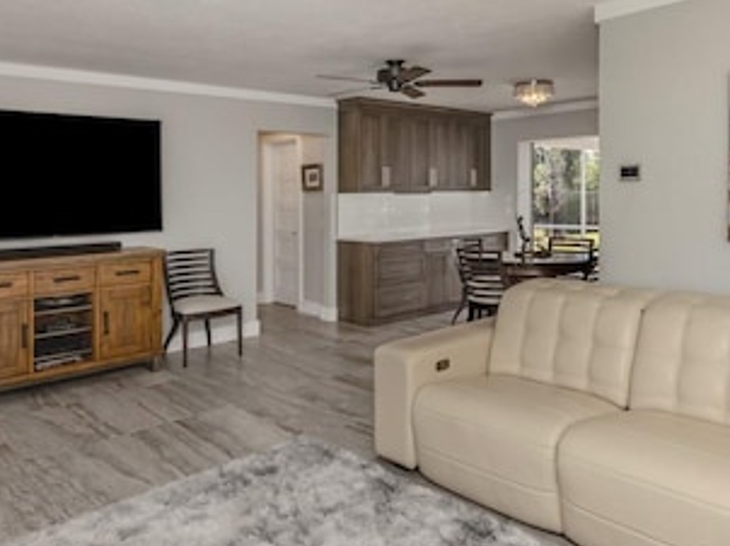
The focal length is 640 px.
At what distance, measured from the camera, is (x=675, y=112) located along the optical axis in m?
3.43

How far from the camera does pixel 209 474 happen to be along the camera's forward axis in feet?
10.6

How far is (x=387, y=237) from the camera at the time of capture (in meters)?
7.23

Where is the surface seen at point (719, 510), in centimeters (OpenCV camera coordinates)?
(112, 75, 219)

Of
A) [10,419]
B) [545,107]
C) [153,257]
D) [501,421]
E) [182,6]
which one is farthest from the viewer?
[545,107]

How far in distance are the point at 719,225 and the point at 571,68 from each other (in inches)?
98.0

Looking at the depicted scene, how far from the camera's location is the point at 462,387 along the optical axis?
3.14 metres

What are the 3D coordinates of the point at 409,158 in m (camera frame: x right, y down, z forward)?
(0.48, -1.34, 7.30)

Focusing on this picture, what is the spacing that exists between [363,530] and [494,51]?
137 inches

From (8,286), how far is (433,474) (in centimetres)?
309

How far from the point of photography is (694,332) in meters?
2.87

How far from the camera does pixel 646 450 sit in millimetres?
2429

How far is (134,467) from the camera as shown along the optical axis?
333 cm

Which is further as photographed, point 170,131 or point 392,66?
point 170,131

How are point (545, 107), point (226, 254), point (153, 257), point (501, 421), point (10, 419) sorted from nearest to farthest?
1. point (501, 421)
2. point (10, 419)
3. point (153, 257)
4. point (226, 254)
5. point (545, 107)

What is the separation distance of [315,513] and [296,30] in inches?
110

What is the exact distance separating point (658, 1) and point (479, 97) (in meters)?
3.59

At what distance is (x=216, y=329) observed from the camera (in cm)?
610

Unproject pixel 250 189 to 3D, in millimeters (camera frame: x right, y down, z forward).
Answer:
(-1149, -837, 6167)

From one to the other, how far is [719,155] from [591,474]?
1812mm

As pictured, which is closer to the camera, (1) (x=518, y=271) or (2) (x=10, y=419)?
(2) (x=10, y=419)

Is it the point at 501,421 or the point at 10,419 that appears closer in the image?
the point at 501,421

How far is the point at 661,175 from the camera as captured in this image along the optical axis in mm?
3519
